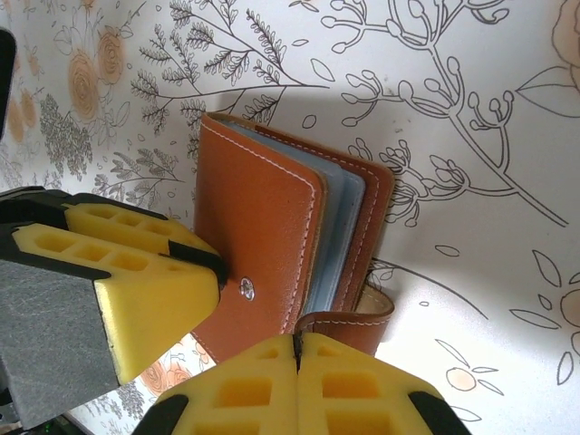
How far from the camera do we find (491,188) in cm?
9.3

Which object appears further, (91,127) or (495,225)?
(91,127)

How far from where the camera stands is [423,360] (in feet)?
0.381

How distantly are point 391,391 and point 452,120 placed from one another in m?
0.071

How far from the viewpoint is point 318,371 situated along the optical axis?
0.070 meters

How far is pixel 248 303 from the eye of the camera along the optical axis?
0.419 feet

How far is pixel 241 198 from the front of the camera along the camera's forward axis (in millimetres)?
121

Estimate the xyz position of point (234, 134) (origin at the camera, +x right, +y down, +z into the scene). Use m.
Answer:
(-0.019, -0.027, 0.117)

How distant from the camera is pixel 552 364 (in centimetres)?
9.3

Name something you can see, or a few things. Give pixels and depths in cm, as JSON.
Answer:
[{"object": "closing strap", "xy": [349, 322], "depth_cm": 10.3}]

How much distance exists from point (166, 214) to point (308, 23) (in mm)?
123

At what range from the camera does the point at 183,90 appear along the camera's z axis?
0.161 metres

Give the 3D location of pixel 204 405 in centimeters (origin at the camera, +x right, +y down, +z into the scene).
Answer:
(-1.5, 3.2, 5.9)

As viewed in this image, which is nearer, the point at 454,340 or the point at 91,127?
the point at 454,340

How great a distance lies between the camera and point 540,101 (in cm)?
8.3

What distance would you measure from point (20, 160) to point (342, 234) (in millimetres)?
350

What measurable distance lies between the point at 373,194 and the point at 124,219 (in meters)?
0.100

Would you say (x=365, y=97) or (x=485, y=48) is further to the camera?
(x=365, y=97)
